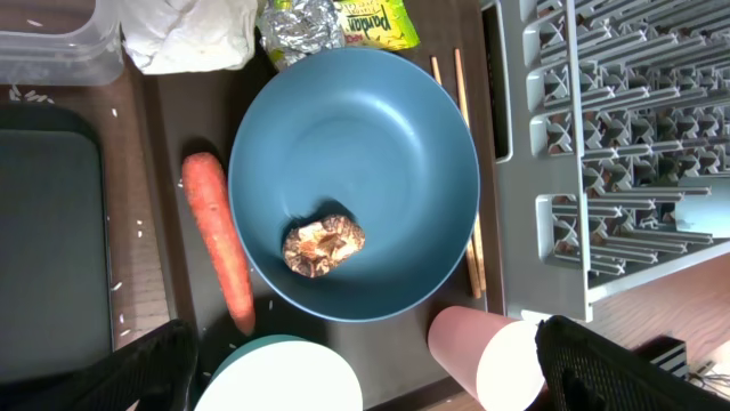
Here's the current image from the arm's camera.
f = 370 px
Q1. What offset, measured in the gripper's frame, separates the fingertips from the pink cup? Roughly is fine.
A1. Head 9 centimeters to the right, 15 centimeters down and 13 centimeters forward.

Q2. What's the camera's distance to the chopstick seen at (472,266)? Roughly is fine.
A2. The camera is 37 centimeters from the chopstick seen at (472,266).

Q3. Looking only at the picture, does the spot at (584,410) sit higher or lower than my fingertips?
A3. In the picture, the spot at (584,410) appears lower than the fingertips.

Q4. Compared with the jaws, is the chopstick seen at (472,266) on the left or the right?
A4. Right, as far as I can tell.

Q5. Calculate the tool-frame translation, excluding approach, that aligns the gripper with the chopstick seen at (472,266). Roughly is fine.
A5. Aligning the claw with the chopstick seen at (472,266) in the end effector's frame takes 10 centimeters to the right and 14 centimeters down.

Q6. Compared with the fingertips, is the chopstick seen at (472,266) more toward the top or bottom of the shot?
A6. The chopstick seen at (472,266) is nearer the top of the shot than the fingertips.

